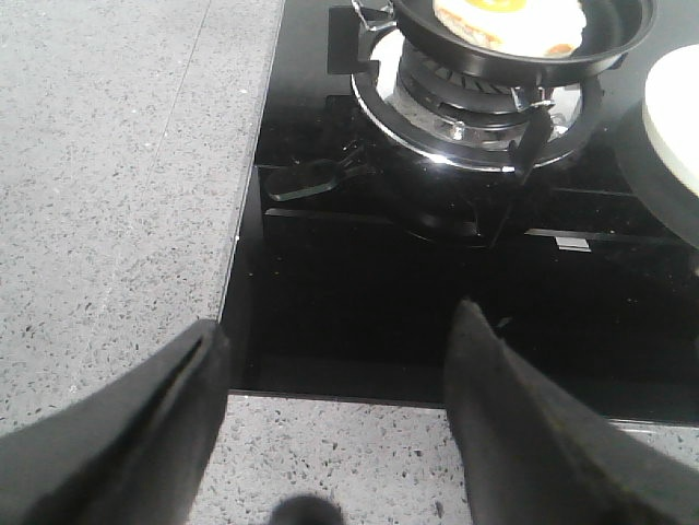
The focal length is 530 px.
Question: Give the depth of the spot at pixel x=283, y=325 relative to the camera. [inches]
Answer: 10.7 in

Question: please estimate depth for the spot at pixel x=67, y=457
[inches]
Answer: 2.5 in

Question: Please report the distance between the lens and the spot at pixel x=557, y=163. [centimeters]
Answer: 35.4 cm

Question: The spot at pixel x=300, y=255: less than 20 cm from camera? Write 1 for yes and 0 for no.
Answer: 0

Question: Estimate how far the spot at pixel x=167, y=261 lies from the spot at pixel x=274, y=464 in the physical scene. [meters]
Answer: 0.122 m

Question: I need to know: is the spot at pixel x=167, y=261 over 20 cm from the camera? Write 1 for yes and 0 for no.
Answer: 1

